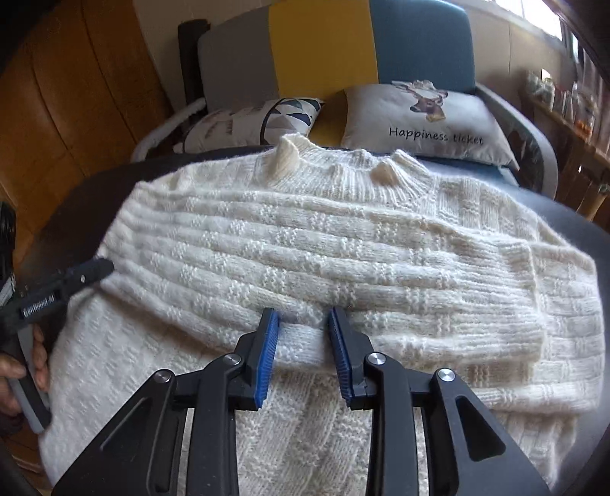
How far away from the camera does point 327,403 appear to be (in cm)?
9.8

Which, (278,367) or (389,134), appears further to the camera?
(389,134)

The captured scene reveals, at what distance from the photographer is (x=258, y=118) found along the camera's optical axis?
24.25 inches

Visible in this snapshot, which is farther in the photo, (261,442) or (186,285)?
(186,285)

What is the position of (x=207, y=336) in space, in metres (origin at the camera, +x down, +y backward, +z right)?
(0.046, -0.121, -0.053)

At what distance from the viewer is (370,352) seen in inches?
3.24

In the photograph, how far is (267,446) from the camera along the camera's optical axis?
3.42 inches

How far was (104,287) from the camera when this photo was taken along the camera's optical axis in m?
0.161

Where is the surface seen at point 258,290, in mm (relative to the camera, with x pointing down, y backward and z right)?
(19, -127, -24)

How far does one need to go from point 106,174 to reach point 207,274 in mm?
680

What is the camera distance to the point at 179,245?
15.9cm

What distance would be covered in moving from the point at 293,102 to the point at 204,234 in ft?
2.261

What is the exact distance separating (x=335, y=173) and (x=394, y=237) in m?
0.091

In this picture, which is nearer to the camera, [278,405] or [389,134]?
[278,405]

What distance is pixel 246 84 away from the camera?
756 millimetres

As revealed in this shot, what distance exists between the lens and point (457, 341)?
0.289 feet

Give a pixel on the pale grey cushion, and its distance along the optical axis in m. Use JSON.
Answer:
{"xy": [426, 122], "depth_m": 0.484}

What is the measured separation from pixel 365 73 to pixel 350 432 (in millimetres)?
906
